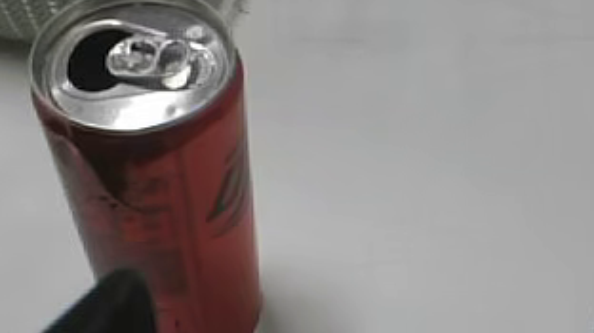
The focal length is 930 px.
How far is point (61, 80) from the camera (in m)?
0.24
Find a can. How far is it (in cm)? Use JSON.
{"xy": [136, 71], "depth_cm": 24.3}
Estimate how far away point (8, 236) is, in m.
0.37
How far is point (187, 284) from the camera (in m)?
0.29
